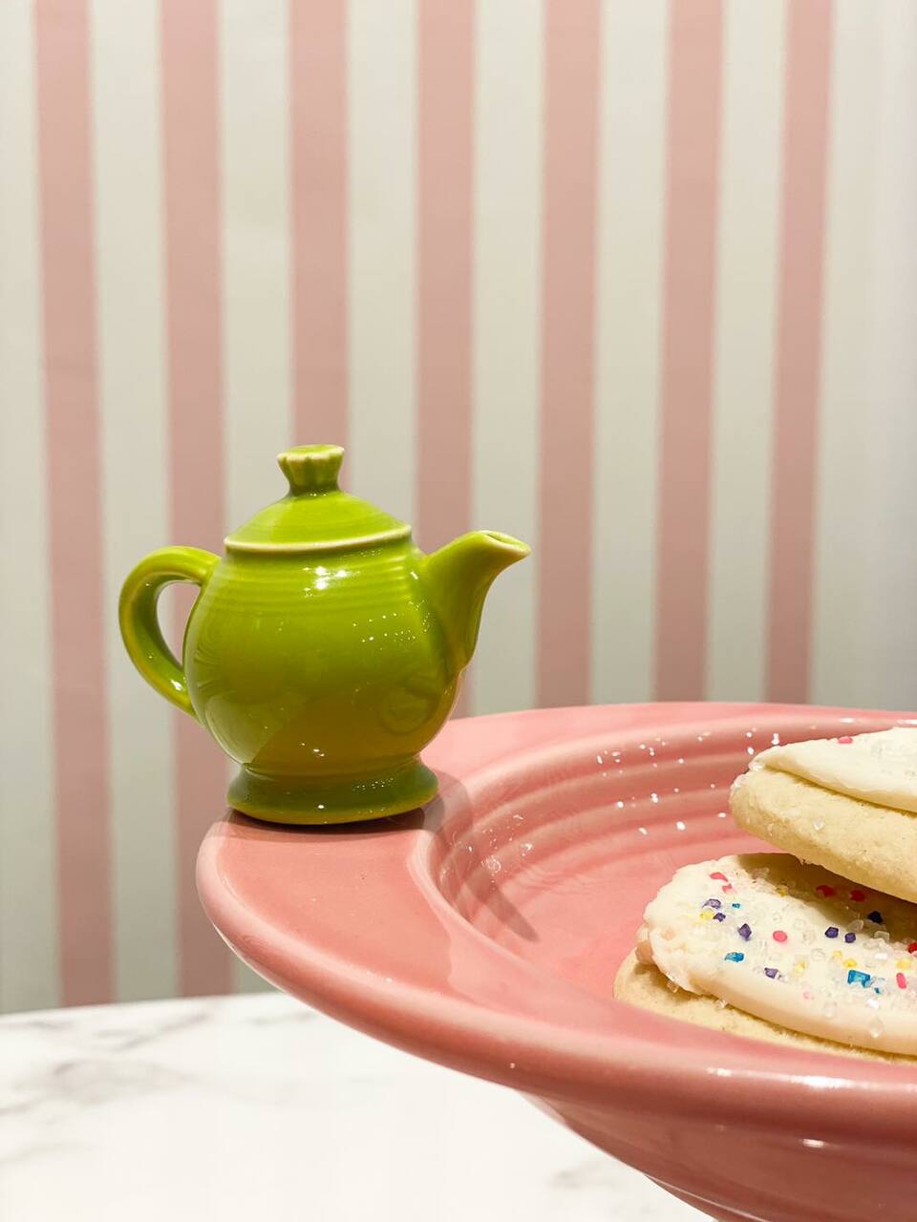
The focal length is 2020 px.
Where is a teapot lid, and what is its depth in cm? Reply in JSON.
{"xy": [314, 510], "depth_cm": 33.3}
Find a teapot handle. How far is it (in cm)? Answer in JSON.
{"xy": [148, 621], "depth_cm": 35.3}
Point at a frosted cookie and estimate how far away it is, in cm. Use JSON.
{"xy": [714, 1011], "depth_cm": 29.4}
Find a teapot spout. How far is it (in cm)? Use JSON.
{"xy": [467, 581], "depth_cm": 33.4}
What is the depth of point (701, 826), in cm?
36.9
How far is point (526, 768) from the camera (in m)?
0.356
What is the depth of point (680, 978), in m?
0.296
